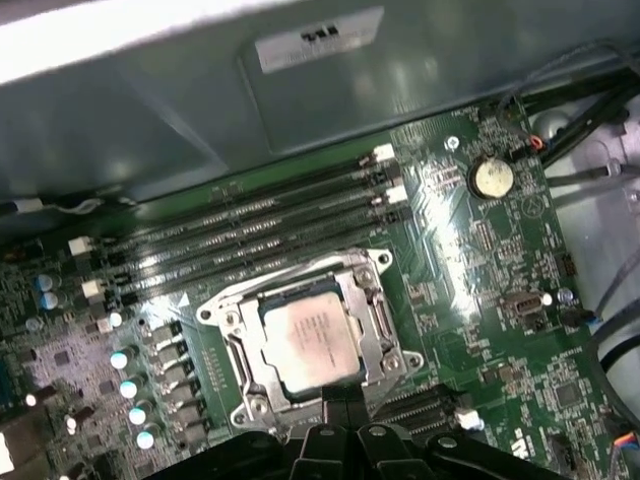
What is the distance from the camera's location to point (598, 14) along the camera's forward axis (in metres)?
0.142

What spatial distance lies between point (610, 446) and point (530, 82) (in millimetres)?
199

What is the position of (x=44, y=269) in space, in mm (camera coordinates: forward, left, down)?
(198, 137, 15)

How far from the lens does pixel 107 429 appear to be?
0.655 feet

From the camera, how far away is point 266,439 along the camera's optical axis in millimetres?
103

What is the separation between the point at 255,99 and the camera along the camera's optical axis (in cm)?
12.1

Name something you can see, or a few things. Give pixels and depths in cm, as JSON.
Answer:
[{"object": "green motherboard", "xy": [473, 291], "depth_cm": 21.0}, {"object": "cpu", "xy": [313, 341], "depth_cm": 19.7}]

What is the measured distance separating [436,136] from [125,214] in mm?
162

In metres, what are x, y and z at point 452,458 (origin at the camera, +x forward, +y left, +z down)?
(0.099, -0.033, 0.055)

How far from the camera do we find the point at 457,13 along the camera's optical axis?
4.12 inches

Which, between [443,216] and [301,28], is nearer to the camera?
[301,28]

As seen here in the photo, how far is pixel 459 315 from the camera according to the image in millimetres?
210

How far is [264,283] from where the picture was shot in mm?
200

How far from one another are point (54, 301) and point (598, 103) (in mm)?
302

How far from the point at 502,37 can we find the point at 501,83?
69 millimetres

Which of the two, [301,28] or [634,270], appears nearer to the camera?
[301,28]

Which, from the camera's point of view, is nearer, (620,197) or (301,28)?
(301,28)

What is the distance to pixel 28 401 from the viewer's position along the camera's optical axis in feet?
0.612
